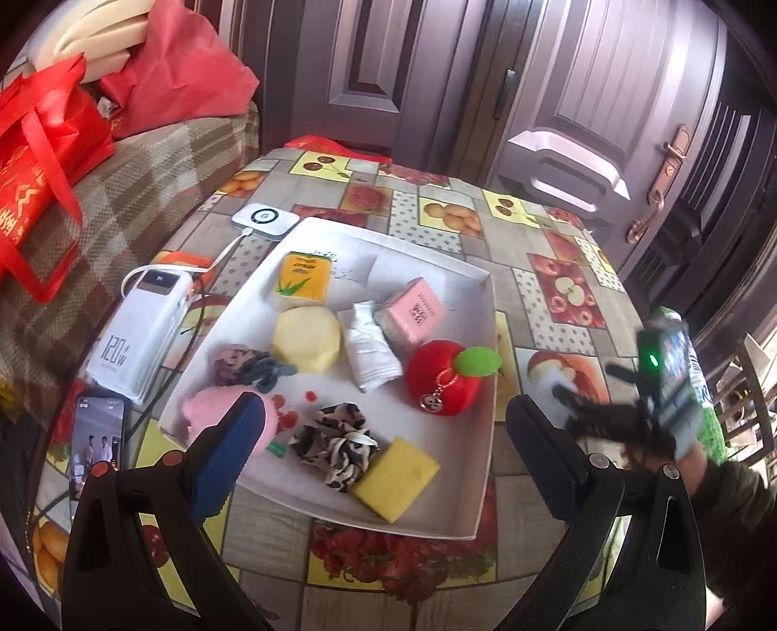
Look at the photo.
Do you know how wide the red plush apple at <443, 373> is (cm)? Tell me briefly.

Best guess: 6.7 cm.

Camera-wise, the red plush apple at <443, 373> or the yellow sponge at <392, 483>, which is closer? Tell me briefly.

The closer one is the yellow sponge.

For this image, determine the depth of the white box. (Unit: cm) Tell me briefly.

Approximately 35.6 cm.

